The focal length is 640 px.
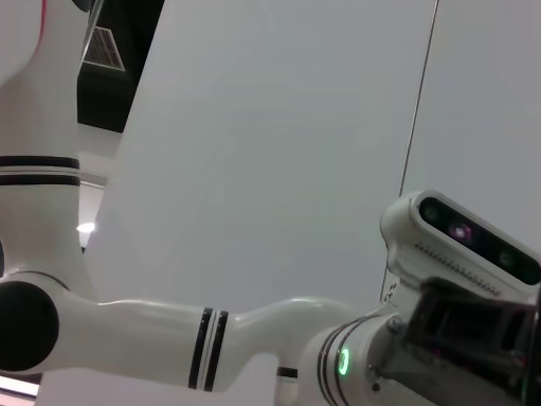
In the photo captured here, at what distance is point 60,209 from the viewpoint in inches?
17.95

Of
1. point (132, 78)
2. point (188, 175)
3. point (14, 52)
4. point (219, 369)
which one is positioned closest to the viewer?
point (14, 52)

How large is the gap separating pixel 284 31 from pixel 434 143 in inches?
10.11

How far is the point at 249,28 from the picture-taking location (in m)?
0.881

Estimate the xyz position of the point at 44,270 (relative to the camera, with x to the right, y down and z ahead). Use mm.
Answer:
(-159, 48, 466)

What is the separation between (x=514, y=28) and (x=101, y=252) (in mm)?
632

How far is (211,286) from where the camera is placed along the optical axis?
2.626ft

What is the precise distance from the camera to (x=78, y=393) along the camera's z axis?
2.528ft

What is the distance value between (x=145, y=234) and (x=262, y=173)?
166 mm

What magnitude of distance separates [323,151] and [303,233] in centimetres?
11.4

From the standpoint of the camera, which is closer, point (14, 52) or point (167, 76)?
point (14, 52)

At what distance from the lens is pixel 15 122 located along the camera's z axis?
1.403 ft

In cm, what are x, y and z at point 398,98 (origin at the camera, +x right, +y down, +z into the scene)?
(17.4, -14.2, 86.1)

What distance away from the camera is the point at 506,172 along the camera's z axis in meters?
0.842

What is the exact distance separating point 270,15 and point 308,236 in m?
0.315

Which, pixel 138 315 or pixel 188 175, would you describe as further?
pixel 188 175

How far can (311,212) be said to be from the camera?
82.5 centimetres

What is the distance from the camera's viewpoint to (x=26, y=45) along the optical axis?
15.17 inches

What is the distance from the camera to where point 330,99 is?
860 mm

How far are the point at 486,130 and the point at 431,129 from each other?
74 millimetres

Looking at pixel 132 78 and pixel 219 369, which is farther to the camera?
pixel 132 78

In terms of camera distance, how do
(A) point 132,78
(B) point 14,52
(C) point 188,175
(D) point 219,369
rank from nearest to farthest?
(B) point 14,52, (D) point 219,369, (C) point 188,175, (A) point 132,78

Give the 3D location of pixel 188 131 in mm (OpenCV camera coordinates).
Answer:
(-107, -93, 844)
